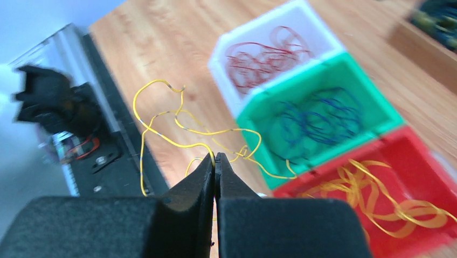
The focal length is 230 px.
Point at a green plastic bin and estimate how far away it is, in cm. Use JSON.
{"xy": [338, 74], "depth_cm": 33.2}
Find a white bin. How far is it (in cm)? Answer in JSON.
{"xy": [294, 15], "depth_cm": 37.0}
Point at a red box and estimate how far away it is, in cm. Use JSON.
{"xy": [416, 180], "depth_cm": 28.5}
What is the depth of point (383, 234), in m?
0.29
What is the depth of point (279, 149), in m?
0.37
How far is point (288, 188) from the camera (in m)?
0.29
